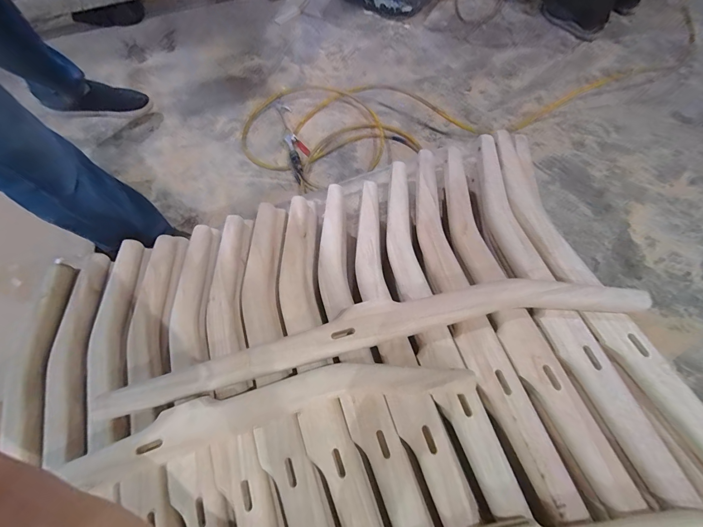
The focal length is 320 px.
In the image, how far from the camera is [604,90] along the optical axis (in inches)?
39.63

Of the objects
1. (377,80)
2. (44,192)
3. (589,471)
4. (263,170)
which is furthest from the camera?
(377,80)

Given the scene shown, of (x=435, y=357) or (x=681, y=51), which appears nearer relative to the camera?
(x=435, y=357)

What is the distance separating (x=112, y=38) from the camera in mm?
1207

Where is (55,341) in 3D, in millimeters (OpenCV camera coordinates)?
(-471, 124, 504)

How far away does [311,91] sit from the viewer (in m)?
1.057

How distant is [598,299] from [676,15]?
4.587 feet

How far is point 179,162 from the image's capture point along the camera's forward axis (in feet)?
3.179

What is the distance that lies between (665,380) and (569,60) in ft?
3.606

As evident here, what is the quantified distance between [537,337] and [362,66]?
1044 mm

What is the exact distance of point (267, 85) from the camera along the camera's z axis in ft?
3.544

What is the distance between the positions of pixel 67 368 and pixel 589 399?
758 millimetres

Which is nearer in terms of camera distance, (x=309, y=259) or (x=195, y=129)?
(x=309, y=259)

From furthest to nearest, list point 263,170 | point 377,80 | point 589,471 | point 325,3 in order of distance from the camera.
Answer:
point 325,3
point 377,80
point 263,170
point 589,471

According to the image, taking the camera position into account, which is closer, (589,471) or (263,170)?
(589,471)

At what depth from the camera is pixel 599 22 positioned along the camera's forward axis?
1051 mm

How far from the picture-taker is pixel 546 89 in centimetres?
101.9

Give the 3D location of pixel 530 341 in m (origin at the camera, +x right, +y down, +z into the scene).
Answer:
(0.261, 0.113, 0.461)

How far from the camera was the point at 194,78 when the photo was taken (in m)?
1.117

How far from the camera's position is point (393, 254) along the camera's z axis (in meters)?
0.525

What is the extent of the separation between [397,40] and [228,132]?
2.230ft

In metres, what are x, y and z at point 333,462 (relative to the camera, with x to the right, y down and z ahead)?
(-0.023, 0.261, 0.415)

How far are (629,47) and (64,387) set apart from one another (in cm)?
176.5
